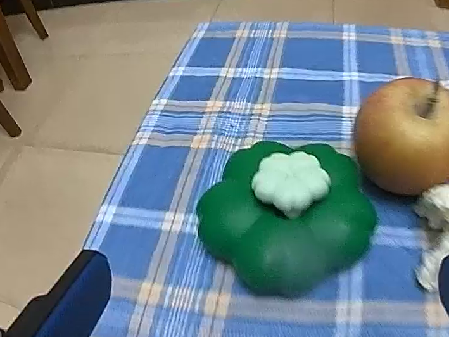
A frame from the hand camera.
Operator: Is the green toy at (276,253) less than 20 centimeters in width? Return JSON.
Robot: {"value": true}
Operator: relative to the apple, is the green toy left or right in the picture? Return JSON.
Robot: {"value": "left"}
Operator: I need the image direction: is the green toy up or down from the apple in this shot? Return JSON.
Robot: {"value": "down"}
